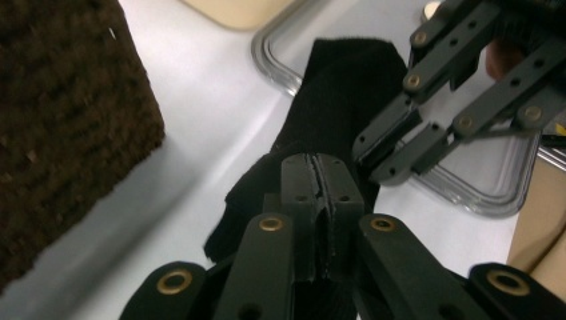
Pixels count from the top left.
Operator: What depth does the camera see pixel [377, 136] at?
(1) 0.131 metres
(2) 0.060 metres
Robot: (1)
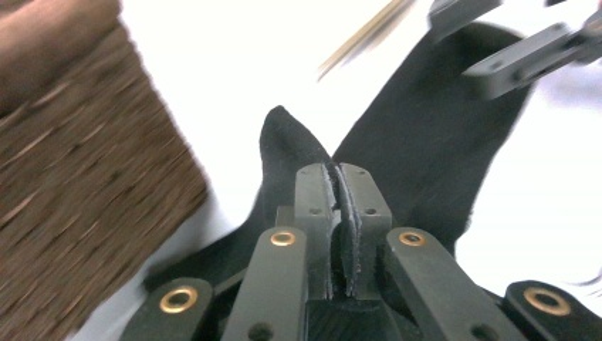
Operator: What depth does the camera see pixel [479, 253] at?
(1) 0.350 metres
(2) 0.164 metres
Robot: (2)
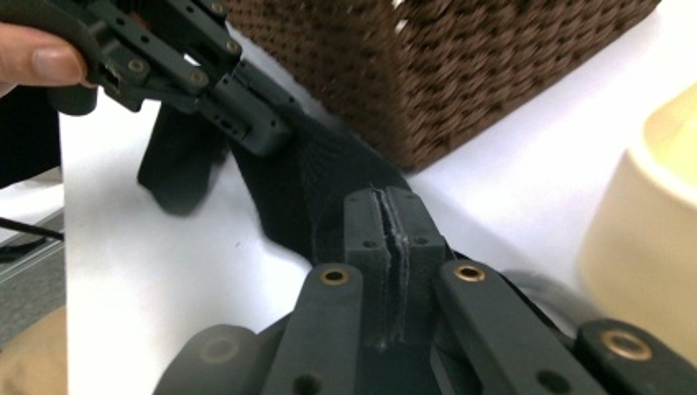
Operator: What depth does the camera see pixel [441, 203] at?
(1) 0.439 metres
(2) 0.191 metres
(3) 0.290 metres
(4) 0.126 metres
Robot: (2)
